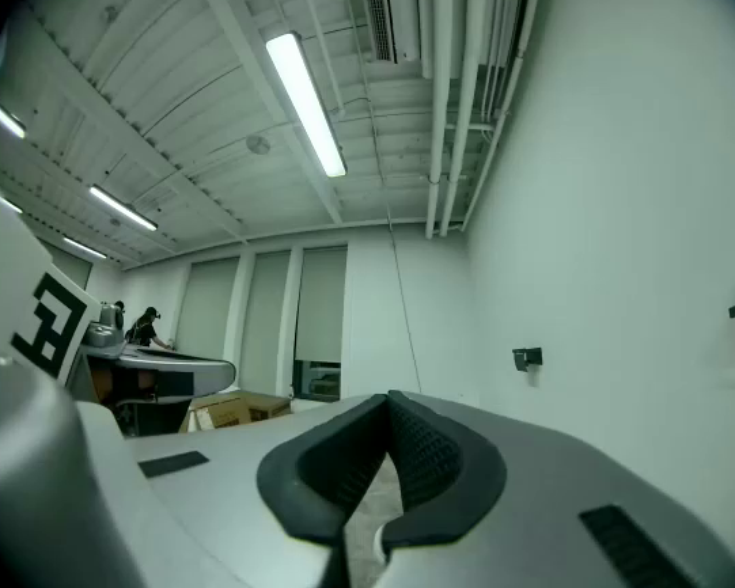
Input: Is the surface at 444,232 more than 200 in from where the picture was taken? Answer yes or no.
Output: no
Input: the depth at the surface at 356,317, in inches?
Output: 92.8
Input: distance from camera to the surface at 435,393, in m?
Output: 1.923
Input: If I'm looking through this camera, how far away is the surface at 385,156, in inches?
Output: 69.7
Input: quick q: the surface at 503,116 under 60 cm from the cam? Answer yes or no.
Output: no
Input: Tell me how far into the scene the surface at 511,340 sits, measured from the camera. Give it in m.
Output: 1.262
